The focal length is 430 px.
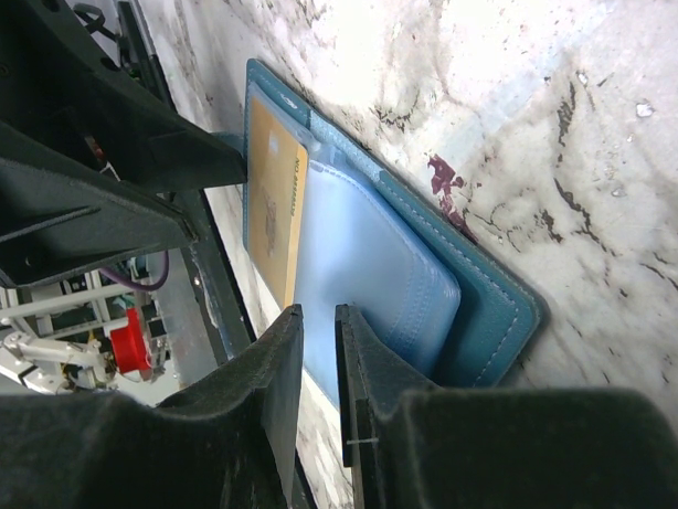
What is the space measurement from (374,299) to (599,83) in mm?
79

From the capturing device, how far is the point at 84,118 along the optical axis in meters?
0.210

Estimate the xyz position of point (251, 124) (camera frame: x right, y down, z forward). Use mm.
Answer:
(-38, -56, 188)

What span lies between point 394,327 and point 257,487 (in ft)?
0.216

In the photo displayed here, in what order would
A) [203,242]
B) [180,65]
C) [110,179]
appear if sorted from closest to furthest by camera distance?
[110,179] → [180,65] → [203,242]

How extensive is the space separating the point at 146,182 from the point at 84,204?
6.1cm

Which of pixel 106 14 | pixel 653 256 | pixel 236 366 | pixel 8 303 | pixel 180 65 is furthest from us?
pixel 8 303

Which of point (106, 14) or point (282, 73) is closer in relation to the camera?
point (282, 73)

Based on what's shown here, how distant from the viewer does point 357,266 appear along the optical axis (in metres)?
0.136

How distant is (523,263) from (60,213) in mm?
169

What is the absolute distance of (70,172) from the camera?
15.8 centimetres

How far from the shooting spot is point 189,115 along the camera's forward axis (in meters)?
0.311

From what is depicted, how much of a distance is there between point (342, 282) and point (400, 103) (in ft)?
0.197

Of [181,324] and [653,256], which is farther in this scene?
[181,324]

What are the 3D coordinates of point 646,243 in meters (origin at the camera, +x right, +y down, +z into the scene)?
(0.051, -0.002, 0.071)

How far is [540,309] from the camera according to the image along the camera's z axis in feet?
0.301

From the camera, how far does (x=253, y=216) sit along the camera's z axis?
21.2 cm

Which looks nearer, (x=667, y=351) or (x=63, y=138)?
(x=667, y=351)

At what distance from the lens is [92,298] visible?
193.5cm

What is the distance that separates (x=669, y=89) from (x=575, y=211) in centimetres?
2.4

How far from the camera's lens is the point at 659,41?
64mm

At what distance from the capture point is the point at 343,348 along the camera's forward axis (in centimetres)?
10.3

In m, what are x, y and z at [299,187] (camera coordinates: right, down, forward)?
(-0.014, -0.024, 0.156)
